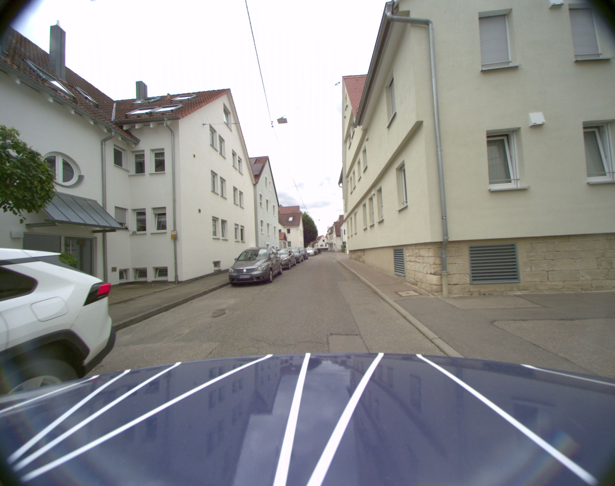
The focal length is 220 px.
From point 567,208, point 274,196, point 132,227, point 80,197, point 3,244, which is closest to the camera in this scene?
point 567,208

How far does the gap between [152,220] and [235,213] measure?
6.18 meters

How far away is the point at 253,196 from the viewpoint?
20.2m

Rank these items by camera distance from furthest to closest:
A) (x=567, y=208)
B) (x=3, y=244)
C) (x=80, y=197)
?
(x=80, y=197) → (x=3, y=244) → (x=567, y=208)

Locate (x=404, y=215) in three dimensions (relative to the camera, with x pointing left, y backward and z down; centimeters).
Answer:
(-299, -676, -94)

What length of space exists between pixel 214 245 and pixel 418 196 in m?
10.9

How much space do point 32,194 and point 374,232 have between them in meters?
11.0

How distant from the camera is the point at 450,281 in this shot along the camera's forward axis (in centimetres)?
514

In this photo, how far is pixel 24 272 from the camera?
1.98 metres

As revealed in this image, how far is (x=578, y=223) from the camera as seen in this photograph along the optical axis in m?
4.85

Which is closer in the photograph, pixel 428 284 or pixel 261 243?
pixel 428 284

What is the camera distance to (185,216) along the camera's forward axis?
10.2 metres

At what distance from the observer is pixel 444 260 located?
504cm

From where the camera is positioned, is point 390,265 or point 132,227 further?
point 132,227

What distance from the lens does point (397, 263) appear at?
309 inches

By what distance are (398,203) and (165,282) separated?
10353mm

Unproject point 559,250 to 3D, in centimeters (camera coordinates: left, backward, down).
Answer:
(-580, -500, 11)

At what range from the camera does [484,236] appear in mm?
5020

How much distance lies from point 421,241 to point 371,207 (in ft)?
20.3

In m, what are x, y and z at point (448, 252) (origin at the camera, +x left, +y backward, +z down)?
(-3.24, -5.02, 0.16)

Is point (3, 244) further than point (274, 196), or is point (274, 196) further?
point (274, 196)

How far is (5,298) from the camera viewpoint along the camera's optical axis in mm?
1728

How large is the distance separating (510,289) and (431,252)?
1916mm
